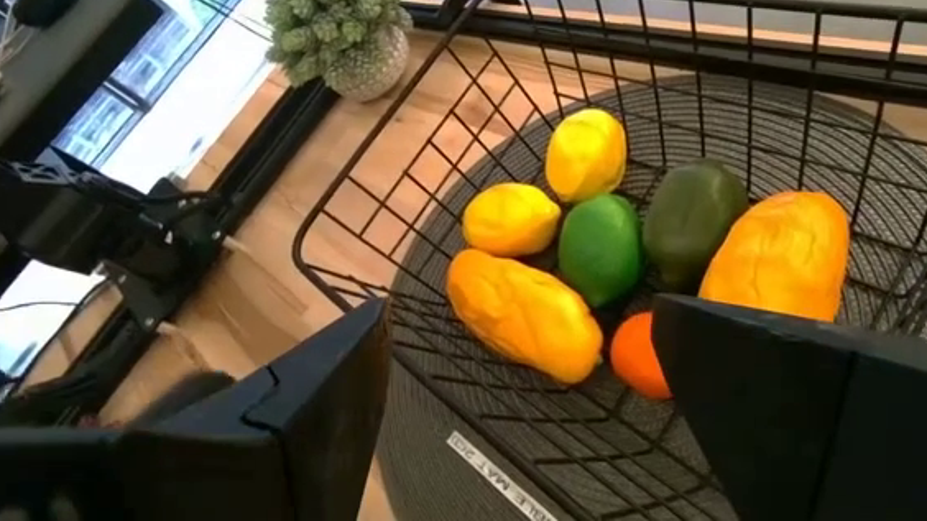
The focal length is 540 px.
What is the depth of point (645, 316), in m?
0.29
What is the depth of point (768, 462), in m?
0.07
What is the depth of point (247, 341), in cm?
48.4
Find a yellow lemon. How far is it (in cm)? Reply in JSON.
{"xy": [587, 142], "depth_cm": 34.4}
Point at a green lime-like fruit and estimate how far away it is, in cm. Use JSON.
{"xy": [599, 250], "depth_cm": 30.8}
